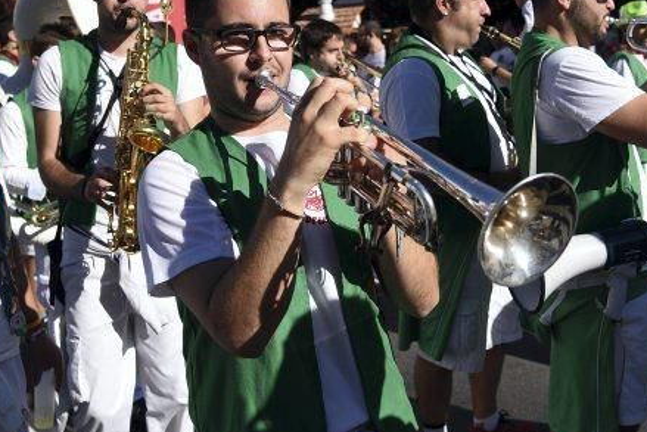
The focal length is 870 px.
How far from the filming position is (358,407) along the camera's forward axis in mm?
1900

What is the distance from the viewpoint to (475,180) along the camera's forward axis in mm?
1834

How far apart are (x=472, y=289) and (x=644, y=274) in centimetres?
93

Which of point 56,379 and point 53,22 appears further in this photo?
point 53,22

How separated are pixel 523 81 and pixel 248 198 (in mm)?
1510

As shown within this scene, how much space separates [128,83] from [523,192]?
1982 mm

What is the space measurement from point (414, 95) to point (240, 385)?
82.7 inches

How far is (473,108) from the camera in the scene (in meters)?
3.74

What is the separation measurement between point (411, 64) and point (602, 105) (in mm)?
1142

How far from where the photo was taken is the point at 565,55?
112 inches

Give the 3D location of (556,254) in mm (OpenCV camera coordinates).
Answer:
(502, 81, 1913)

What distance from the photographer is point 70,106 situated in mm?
3494

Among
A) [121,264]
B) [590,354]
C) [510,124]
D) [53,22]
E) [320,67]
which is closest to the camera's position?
[590,354]

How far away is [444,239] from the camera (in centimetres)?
368

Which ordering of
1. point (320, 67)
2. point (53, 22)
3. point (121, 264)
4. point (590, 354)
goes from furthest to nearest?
point (320, 67), point (53, 22), point (121, 264), point (590, 354)

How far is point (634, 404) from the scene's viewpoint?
9.34ft

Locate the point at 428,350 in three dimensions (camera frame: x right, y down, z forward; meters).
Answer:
(0.45, 0.57, 3.80)

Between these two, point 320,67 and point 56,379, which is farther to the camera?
point 320,67

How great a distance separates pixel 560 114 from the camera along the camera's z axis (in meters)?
2.88

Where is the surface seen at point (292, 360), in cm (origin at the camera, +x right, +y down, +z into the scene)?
(-7, 30, 186)

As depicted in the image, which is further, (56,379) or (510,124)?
(510,124)

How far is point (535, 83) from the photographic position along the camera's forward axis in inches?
116

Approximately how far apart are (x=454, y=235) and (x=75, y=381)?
1.64 metres
